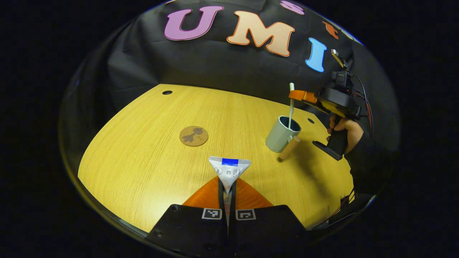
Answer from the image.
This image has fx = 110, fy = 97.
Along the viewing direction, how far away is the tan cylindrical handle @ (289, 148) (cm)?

25.2 cm

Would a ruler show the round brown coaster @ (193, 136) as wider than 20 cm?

no

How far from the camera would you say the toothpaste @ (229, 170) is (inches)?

5.0 in

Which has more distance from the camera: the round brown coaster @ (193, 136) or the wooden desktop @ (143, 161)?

the round brown coaster

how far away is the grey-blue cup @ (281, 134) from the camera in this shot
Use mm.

280 mm

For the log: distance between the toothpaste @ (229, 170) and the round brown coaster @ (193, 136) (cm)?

21.6 cm

